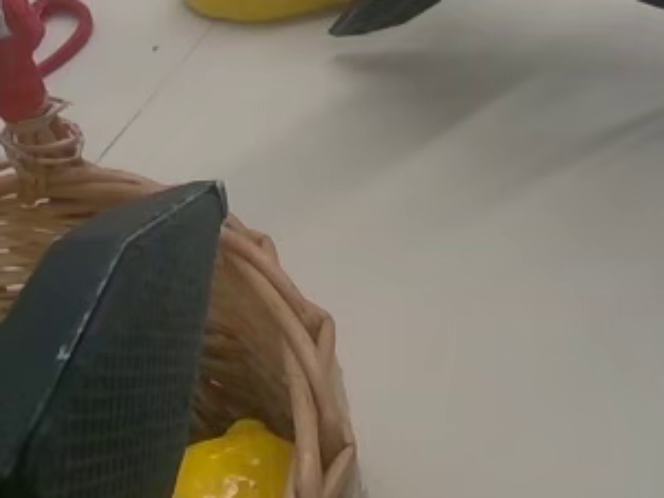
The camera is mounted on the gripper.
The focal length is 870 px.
Question: What's the distance from my viewpoint to point column 210, row 424 (cm)? Answer in JSON.
Answer: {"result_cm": 28.8}

Question: Could you work out the distance between point column 360, row 214 and point column 210, row 424 (cm)? Answer in JSON.
Answer: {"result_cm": 12.0}

Question: Using depth, how far is point column 583, row 150 from point column 594, row 232 (cm)? Answer in JSON.
Answer: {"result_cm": 4.8}

Question: Depth-wise, point column 583, row 150 or point column 219, row 428: which comes first? Answer in JSON.
Answer: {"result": "point column 219, row 428"}

Question: how far away is point column 594, row 232 from the camera in this shot
(Unit: cm) Answer in JSON.
Answer: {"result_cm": 34.5}

